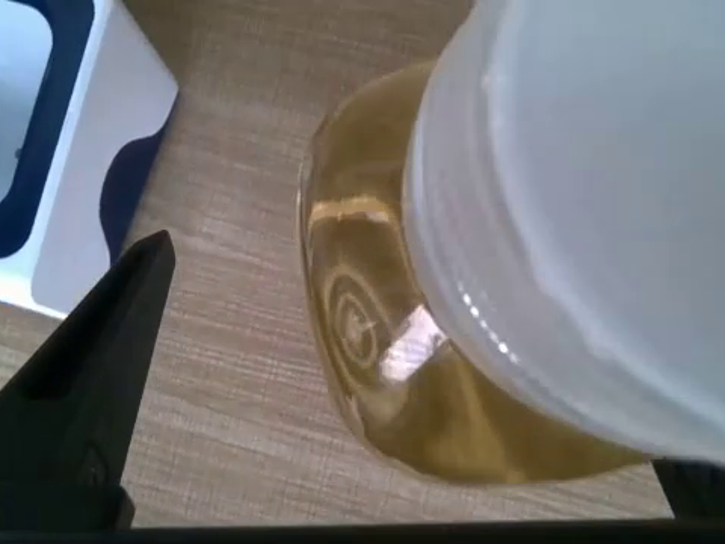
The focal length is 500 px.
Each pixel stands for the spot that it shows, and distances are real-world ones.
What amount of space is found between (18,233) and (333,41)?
5.79 inches

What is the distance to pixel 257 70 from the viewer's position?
210mm

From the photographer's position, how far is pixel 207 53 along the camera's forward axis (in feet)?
0.69

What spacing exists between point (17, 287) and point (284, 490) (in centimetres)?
11.4

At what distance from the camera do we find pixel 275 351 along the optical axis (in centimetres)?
18.7

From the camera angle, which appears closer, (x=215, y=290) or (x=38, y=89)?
(x=38, y=89)

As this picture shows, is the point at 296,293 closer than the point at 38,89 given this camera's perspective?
No

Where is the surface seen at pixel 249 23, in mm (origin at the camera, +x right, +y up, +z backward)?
(-50, 110, -214)

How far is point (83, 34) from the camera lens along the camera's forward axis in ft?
0.49

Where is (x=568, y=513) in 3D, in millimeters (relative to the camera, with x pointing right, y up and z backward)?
(75, -88, -185)

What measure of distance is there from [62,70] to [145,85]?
1.44 inches

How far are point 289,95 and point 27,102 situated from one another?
0.328 feet

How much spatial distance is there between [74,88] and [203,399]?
0.12m

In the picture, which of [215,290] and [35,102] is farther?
[215,290]

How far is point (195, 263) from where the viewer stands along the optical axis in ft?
0.63

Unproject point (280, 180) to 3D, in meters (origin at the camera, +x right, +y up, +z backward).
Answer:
(-0.034, 0.038, -0.200)

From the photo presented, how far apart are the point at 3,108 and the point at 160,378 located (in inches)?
4.11

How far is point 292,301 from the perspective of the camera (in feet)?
0.63

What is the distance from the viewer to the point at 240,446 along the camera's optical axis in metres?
0.18

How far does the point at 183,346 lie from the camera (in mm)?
185

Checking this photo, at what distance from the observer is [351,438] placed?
0.603 feet
